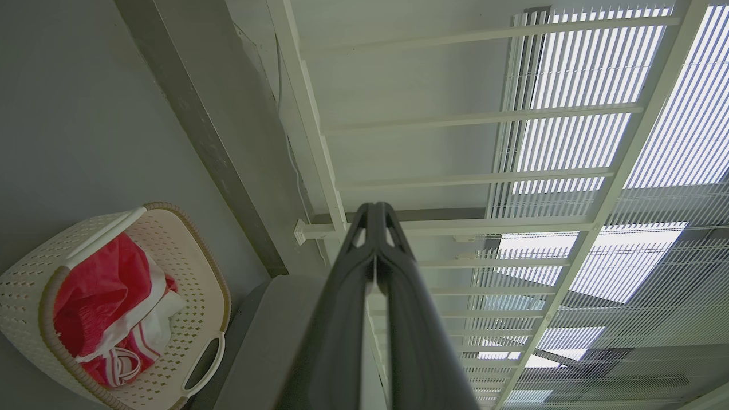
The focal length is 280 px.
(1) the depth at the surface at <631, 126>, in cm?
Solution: Somewhere near 67.5 centimeters.
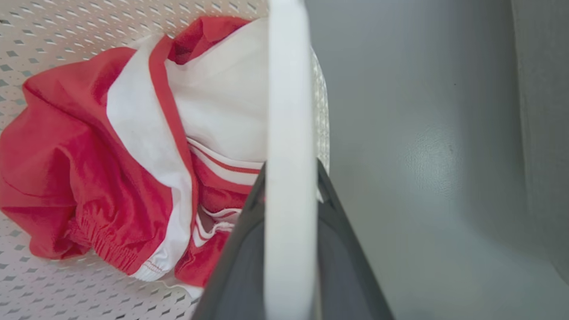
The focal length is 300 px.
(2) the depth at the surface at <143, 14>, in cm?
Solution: Somewhere near 17.7 centimeters.
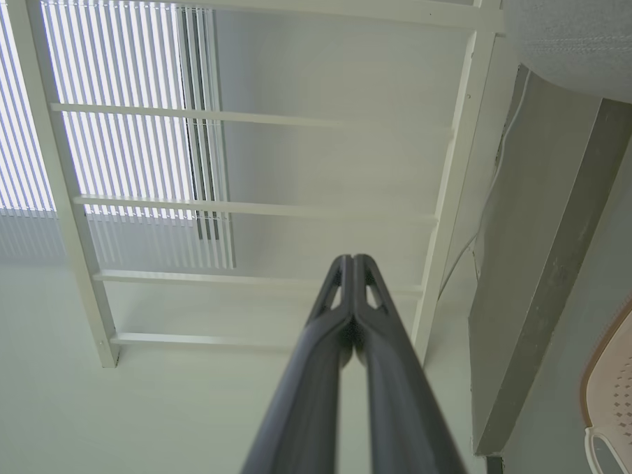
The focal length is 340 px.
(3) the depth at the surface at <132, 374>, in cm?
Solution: Somewhere near 96.4 centimeters.
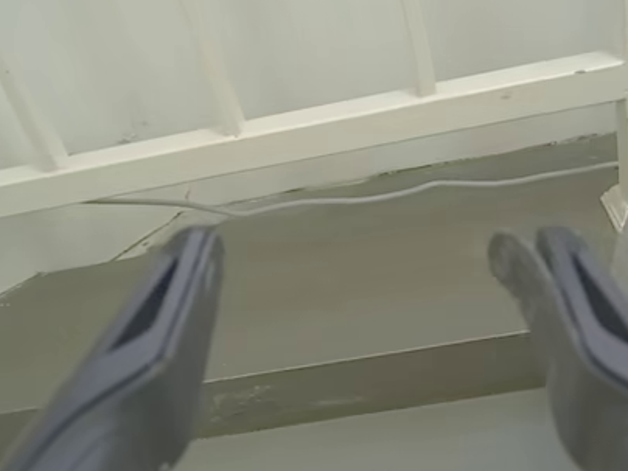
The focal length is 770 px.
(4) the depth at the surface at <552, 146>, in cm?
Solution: Somewhere near 92.1 centimeters.
